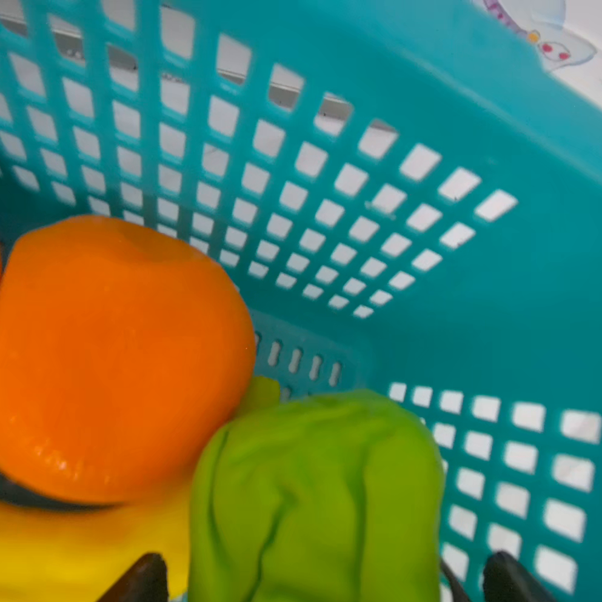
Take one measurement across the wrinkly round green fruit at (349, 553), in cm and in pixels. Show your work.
Physical size ≈ 5.1 cm
Edges: (190, 549), (438, 556)
Apparent size = sqrt((438 - 190)^2 + (556 - 549)^2) = 248 px
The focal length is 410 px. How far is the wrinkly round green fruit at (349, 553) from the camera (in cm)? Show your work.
Depth = focal length * physical size / apparent size = 410 * 5.1 / 248 = 8.4 cm
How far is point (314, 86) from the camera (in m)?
0.079
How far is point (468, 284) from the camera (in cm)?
11.7
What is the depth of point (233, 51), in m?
0.077
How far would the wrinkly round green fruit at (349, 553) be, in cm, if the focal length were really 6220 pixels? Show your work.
Depth = focal length * physical size / apparent size = 6220 * 5.1 / 248 = 127.9 cm
